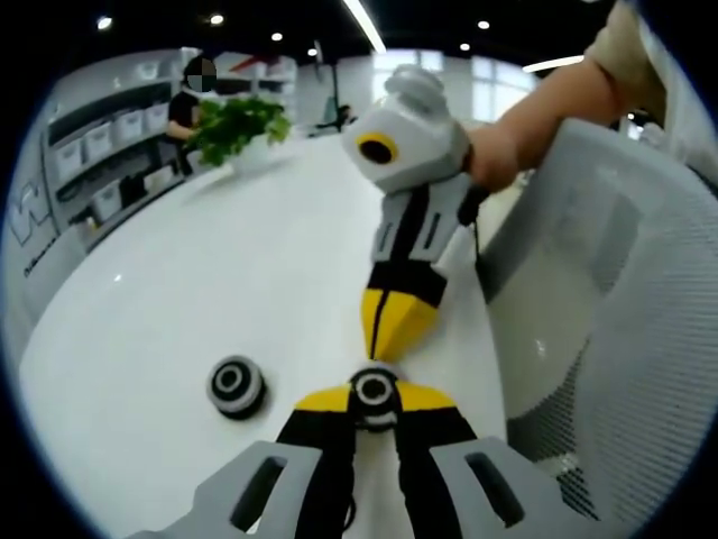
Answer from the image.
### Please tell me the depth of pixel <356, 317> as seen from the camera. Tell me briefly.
The depth is 18.9 cm.

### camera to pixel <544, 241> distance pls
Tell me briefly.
It's about 17.6 cm away.

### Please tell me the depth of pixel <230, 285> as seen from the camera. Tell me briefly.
Somewhere near 22.7 cm.

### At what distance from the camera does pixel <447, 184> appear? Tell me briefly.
Close to 13.7 cm.

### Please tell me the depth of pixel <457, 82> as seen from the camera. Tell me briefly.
Pixel <457, 82> sits about 331.7 cm away.

